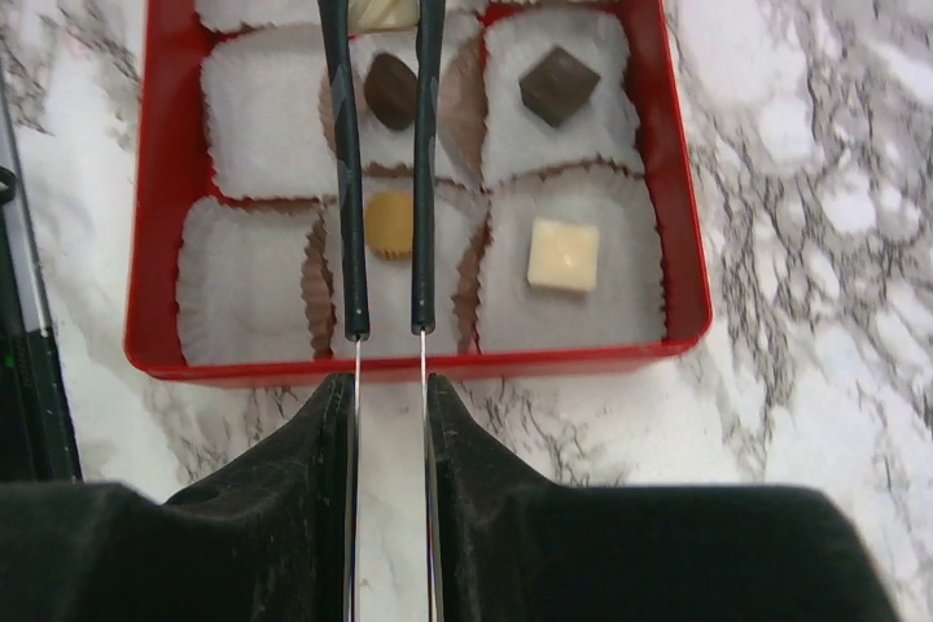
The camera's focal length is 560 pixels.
How far forward until the jaws are level with the red box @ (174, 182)? Use a full sentence.
Measured along the approach axis, the fingertips are short of the red box by 11.2 cm.
How far forward until the jaws are level with the chocolate @ (560, 83)? Use a full sentence.
Measured along the approach axis, the fingertips are short of the chocolate @ (560, 83) by 15.1 cm.
Would you say the chocolate @ (560, 83) is left or right of the gripper? Use a full sentence.
Measured against the claw, the chocolate @ (560, 83) lies right.
Where's the red box relative to the claw, left or right? Use a full sentence.
The red box lies to the gripper's left.
